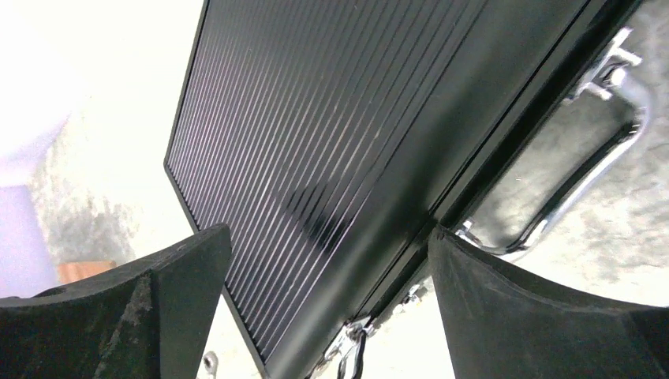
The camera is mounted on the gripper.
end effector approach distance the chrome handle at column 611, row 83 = 42 mm.
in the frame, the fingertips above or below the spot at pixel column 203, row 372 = Above.
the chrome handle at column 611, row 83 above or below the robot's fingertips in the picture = Above.
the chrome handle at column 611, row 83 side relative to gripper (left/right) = Right.
